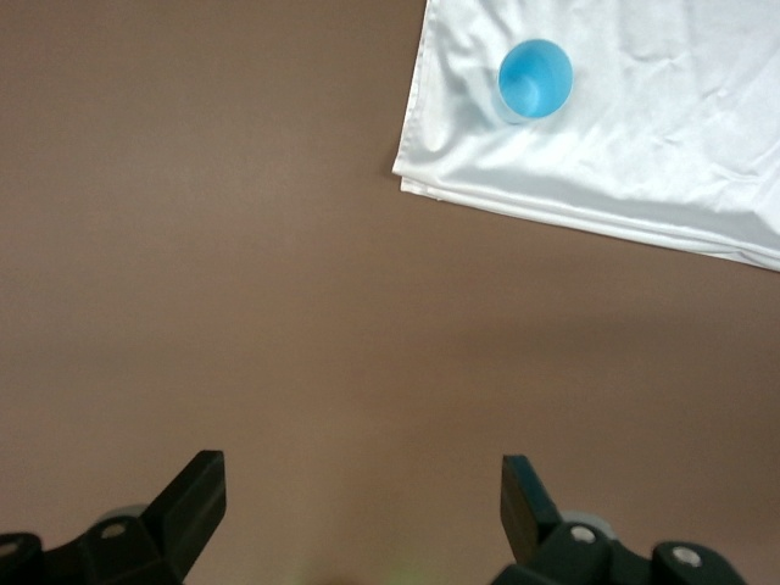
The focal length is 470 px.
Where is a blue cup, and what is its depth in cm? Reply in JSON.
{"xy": [534, 73], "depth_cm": 52.9}
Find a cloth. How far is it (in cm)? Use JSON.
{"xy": [659, 152], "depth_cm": 55.7}
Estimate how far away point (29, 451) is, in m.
0.643
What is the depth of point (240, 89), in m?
0.552
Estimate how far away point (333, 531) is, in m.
0.661
